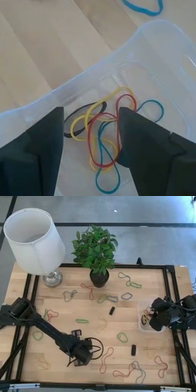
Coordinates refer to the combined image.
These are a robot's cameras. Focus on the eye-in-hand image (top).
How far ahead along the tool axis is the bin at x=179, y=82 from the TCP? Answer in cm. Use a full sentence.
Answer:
The forward offset of the bin at x=179, y=82 from the gripper's fingertips along the approach axis is 13.4 centimetres.
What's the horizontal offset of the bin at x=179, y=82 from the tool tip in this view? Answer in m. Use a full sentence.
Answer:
To be in line with the bin at x=179, y=82, the fingertips should slide 0.124 metres right.
